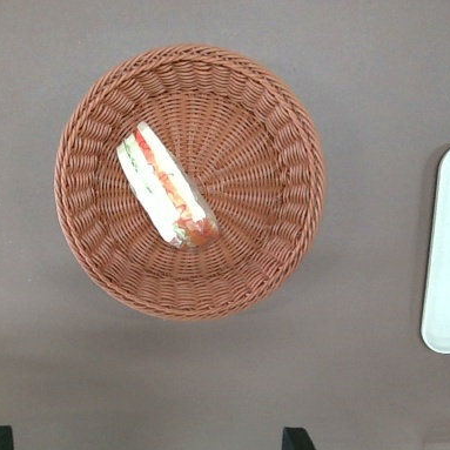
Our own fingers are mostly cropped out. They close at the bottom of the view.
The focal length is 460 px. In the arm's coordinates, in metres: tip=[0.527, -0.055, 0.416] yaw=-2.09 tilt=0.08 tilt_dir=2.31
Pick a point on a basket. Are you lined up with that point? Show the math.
Basket: at (237, 129)
Spot straight below the gripper: (181, 252)
Offset right in the image ≈ 0.066 m
Offset up in the image ≈ 0.142 m
Image right, in the arm's axes = (cos(yaw), sin(yaw)) = (cos(-2.09), sin(-2.09)) = (-0.496, -0.868)
Image up, in the arm's axes = (-sin(yaw), cos(yaw)) = (0.868, -0.496)
Move = offset right × image right + offset up × image up = 0.066 × (-0.496, -0.868) + 0.142 × (0.868, -0.496) = (0.091, -0.128) m
Goal = tip + move = (0.527, -0.055) + (0.091, -0.128) = (0.618, -0.183) m
Length of the move = √(0.091² + (-0.128)²) = 0.157 m
Lined up (within 0.02 m)? 0.157 ≥ 0.02, so no
